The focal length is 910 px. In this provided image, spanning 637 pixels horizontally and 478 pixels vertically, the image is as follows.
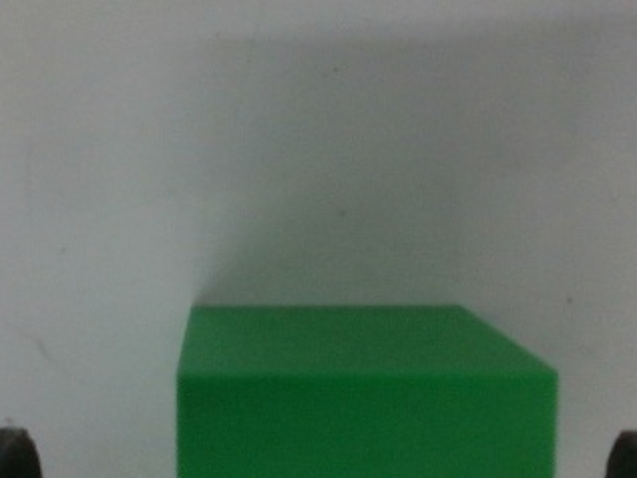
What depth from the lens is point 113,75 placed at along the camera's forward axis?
0.517ft

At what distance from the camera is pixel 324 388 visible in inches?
4.68

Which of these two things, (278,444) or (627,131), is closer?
(278,444)

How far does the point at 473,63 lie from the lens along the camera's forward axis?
16.2 cm

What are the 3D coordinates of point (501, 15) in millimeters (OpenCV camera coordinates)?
(32, -39, 162)

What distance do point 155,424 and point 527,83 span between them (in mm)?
91

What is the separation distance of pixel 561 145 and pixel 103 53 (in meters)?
0.082

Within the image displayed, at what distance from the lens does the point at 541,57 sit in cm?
16.3

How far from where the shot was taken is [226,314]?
15.8 cm

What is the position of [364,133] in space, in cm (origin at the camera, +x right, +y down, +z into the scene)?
(0.8, -1.9, 16.2)

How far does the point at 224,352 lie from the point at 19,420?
0.182 feet

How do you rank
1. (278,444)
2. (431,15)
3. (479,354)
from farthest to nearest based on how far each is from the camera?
(431,15)
(479,354)
(278,444)

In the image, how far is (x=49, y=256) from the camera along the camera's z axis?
161 millimetres

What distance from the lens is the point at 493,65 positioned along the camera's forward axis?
16.3 cm

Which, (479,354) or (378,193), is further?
(378,193)

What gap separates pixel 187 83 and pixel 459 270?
59mm

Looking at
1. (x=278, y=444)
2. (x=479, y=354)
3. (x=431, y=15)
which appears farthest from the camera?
(x=431, y=15)

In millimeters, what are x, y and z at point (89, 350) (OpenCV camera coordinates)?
(-42, 20, 164)

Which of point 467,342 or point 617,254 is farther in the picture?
point 617,254

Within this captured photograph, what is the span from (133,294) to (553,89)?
0.273ft

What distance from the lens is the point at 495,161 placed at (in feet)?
0.540

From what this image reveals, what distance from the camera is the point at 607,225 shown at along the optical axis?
16.8cm

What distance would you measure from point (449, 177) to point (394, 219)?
0.040 ft
